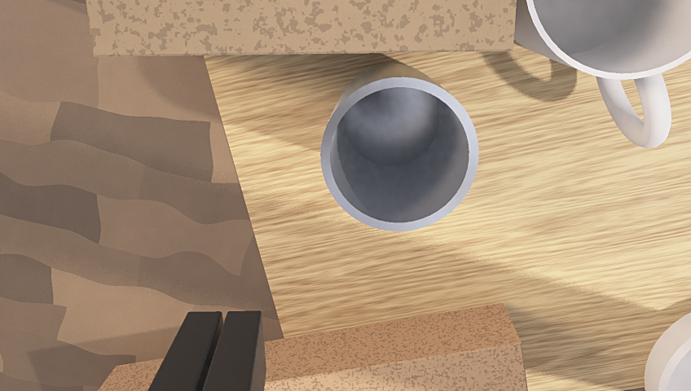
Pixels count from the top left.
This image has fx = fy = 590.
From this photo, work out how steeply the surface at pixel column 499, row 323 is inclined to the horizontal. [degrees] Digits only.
90
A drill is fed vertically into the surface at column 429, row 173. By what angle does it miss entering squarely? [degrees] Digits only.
89
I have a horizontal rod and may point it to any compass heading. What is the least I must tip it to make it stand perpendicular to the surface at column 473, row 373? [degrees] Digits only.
90
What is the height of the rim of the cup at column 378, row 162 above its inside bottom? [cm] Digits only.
8.7
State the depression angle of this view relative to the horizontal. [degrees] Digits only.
73
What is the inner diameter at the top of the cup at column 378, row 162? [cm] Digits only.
5.3
